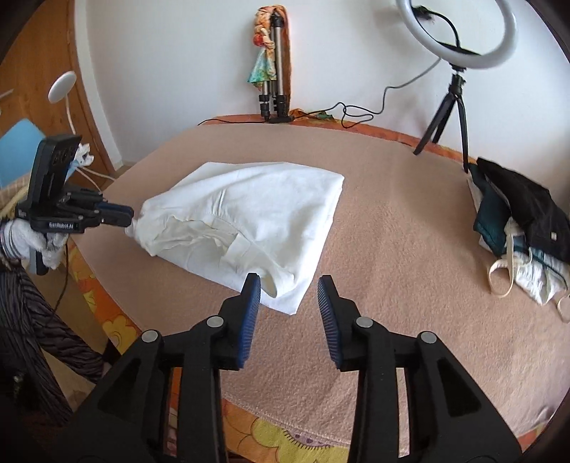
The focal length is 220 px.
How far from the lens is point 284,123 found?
1.723 feet

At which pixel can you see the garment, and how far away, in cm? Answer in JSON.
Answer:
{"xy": [245, 217], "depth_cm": 23.0}

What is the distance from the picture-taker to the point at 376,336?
0.068 metres

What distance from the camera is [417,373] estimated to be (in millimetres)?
54

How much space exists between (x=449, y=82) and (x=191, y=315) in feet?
2.084

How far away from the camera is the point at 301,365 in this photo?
144 mm

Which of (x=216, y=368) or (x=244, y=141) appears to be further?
(x=244, y=141)

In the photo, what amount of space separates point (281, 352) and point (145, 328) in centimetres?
13.5

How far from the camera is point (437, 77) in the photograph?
324mm

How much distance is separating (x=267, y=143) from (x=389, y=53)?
36.7 centimetres

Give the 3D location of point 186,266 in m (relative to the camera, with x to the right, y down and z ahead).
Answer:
(-0.106, 0.043, 0.213)

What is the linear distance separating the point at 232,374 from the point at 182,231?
0.165 m

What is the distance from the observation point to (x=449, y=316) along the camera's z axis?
0.153 metres

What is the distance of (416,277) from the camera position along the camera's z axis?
0.188m

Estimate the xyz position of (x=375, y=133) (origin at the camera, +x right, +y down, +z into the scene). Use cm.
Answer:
(21.2, -21.7, 45.9)

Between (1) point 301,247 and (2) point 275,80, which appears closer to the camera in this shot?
(1) point 301,247

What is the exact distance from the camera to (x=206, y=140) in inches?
19.60
